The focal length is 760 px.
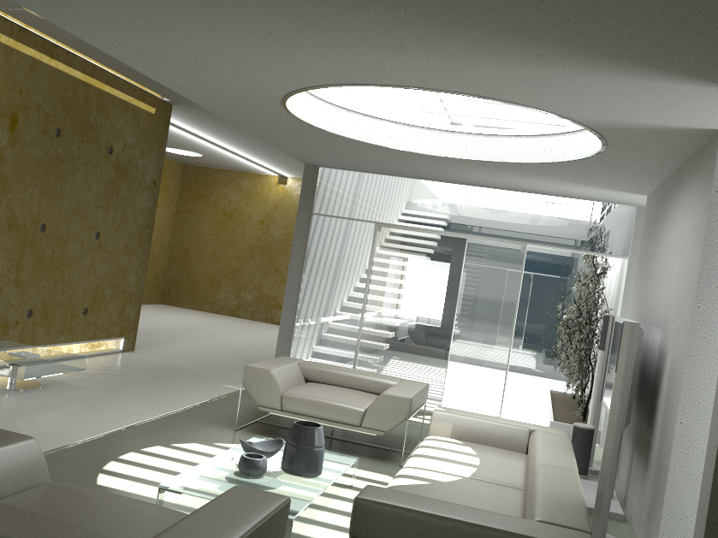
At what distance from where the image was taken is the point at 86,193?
333 inches

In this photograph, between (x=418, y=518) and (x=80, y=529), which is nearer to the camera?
(x=80, y=529)

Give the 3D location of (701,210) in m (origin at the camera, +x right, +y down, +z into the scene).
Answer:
(2.15, -0.37, 4.77)

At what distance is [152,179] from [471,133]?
4663 mm

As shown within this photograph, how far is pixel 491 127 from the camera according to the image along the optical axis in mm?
6793

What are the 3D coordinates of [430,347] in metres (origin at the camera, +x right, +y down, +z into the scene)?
(0.84, 0.92, 8.86)

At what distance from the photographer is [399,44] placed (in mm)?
3853

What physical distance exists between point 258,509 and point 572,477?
2.03m

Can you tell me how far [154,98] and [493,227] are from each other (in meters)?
4.53

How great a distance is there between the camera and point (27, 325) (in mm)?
7833

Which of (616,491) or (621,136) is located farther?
(616,491)

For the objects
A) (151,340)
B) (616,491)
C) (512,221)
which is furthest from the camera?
(151,340)

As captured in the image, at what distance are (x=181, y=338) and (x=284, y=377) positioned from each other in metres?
5.84

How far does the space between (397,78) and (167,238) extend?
13.6 meters

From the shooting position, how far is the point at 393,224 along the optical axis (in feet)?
29.5

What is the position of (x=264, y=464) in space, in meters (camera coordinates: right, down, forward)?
(-0.58, 1.18, 4.60)

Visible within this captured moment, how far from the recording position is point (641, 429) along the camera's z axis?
579 centimetres

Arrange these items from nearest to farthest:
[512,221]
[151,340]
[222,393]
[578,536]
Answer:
[578,536], [222,393], [512,221], [151,340]

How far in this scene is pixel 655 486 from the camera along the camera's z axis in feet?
16.1

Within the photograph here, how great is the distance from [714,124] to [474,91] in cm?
141

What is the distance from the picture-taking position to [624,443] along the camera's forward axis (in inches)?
259

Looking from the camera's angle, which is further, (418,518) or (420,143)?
(420,143)

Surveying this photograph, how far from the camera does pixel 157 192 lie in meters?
10.0
